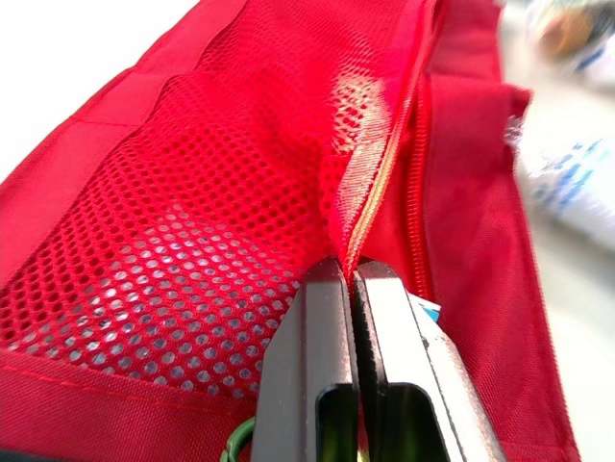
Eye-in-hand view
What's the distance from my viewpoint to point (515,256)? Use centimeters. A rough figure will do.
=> 13
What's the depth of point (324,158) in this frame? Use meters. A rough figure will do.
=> 0.12
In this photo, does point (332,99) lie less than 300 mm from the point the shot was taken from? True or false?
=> True.
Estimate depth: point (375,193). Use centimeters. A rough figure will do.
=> 11
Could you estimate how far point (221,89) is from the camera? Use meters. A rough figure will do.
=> 0.16
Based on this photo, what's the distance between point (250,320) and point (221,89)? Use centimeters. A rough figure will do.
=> 10
